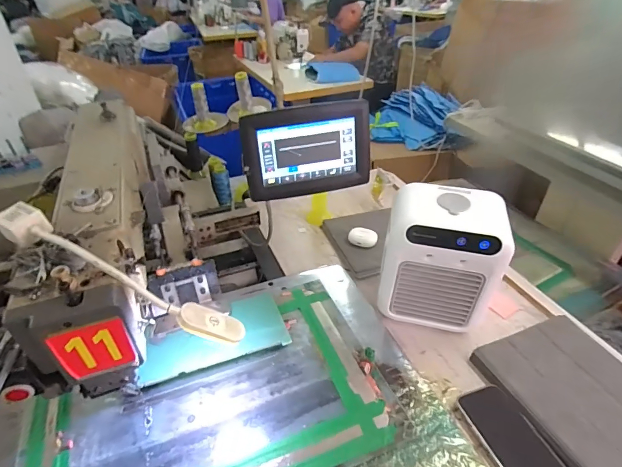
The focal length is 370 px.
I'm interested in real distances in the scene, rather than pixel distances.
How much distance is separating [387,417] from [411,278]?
0.20 m

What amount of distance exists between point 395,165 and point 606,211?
0.86 m

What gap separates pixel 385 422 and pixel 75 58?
2.68 m

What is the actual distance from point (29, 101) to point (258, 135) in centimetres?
144.2

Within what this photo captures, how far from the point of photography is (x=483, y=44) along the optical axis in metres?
2.25

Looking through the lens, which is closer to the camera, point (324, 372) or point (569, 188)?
point (324, 372)

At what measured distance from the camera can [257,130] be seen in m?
0.56

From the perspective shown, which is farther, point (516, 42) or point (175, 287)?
point (516, 42)

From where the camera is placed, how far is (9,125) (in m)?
1.14

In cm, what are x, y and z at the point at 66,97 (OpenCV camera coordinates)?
(-120.8, -66.9, 176.3)

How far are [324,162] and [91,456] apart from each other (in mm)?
520

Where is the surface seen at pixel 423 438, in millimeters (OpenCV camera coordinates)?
(141, 259, 482)

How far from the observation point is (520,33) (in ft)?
7.00

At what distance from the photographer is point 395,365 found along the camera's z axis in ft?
1.86

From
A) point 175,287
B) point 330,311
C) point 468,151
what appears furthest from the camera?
point 468,151

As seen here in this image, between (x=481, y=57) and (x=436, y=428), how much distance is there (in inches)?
93.01

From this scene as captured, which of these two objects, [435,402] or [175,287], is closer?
[435,402]

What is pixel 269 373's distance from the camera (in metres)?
0.55

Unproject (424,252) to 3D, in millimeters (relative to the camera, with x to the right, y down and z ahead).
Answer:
(158, 27, 534)

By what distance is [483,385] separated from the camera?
54.9 cm

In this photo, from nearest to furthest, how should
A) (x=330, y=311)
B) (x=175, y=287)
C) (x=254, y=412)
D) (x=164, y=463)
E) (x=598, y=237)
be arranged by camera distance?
1. (x=164, y=463)
2. (x=254, y=412)
3. (x=175, y=287)
4. (x=330, y=311)
5. (x=598, y=237)

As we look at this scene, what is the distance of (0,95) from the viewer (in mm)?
1100

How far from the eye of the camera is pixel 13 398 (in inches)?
14.06
